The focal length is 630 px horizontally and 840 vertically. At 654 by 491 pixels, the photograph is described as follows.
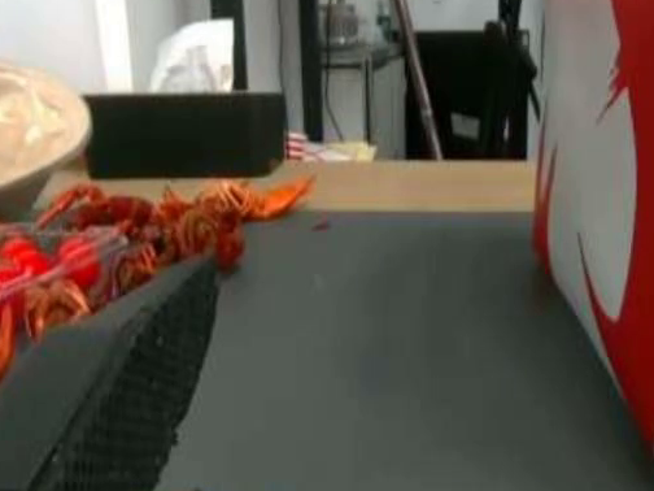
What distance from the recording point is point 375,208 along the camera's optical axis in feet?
2.06

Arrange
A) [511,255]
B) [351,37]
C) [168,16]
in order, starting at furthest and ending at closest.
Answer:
[351,37] > [168,16] > [511,255]

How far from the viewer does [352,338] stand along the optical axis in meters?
0.37

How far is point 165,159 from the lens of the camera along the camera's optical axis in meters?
0.80

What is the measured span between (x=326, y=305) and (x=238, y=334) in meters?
0.06

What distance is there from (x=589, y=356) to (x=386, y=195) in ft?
1.23

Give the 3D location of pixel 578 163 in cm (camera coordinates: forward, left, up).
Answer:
(29.5, -12.3, 3.0)

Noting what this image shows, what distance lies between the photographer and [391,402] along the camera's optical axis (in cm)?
30.8

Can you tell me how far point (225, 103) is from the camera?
0.78 metres

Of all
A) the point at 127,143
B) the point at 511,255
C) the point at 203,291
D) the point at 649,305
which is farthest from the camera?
the point at 127,143

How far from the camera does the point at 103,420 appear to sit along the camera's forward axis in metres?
0.09

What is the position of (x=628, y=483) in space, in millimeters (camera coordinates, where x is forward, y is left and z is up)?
(234, -119, -71)

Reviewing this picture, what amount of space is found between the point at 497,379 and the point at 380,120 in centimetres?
188.7

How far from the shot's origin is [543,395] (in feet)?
0.97

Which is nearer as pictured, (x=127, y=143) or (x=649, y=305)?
(x=649, y=305)

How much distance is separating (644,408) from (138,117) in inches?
26.76

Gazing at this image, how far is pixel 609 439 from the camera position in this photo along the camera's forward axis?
0.26 m

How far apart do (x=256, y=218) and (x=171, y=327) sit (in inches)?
19.94

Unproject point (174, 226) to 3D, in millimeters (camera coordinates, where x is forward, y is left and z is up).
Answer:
(513, 115, 11)

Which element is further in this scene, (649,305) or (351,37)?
(351,37)

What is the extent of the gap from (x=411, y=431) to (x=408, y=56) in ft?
8.07

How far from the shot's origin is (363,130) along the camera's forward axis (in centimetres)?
192.2

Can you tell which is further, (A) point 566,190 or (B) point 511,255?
(B) point 511,255
